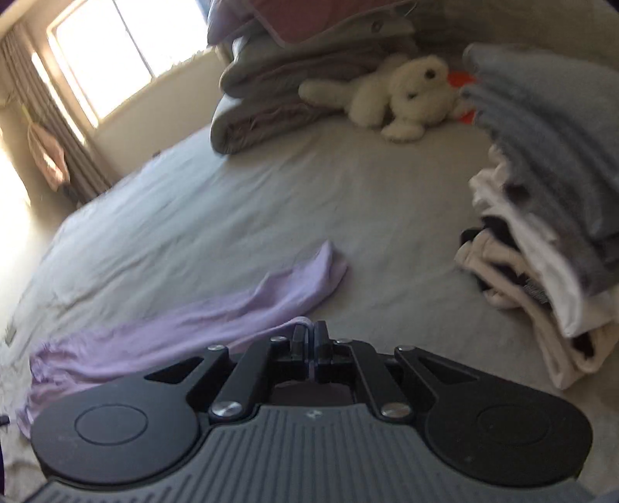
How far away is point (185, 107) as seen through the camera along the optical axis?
6.693 ft

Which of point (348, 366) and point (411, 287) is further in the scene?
point (411, 287)

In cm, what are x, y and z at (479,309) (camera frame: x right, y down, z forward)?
(13.2, 4.1, 19.6)

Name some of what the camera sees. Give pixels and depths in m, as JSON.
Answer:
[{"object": "trousers", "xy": [193, 329], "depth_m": 0.304}, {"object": "plush toy", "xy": [402, 96], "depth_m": 0.410}]

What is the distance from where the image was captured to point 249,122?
65.9 cm

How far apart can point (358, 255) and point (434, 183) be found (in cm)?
13.7

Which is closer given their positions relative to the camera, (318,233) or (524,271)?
(524,271)

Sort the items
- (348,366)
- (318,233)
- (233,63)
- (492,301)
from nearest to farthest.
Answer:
(348,366)
(492,301)
(318,233)
(233,63)

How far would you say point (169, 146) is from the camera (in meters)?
2.195

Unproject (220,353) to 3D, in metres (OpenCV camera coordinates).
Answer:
(-0.029, 0.030, 0.084)

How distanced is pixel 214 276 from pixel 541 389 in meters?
0.368

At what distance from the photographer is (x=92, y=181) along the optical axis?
2.015 metres

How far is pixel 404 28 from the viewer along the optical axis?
48.3 cm

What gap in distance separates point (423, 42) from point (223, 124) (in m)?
0.580

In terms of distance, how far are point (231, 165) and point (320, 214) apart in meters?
0.380

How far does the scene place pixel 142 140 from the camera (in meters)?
2.089

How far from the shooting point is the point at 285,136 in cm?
64.1

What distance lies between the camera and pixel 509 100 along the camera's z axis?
0.448ft
